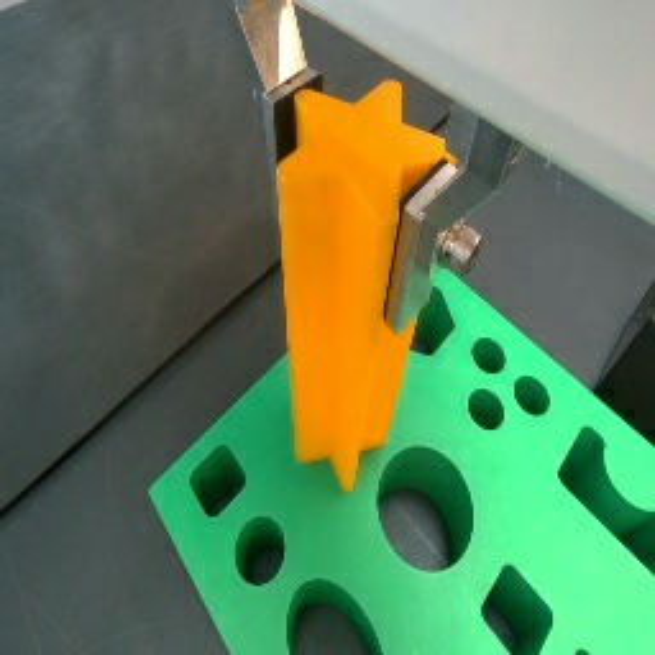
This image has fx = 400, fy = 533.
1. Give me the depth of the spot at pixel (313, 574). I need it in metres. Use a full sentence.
From the lens, the spot at pixel (313, 574) is about 0.20 metres away.
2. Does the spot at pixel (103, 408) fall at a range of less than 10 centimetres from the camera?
Nope
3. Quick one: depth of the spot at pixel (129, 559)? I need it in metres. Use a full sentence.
The depth of the spot at pixel (129, 559) is 0.25 metres.
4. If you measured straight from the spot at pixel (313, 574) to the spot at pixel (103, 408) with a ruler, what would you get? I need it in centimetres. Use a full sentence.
Measured in 3D, the distance from the spot at pixel (313, 574) to the spot at pixel (103, 408) is 19 centimetres.
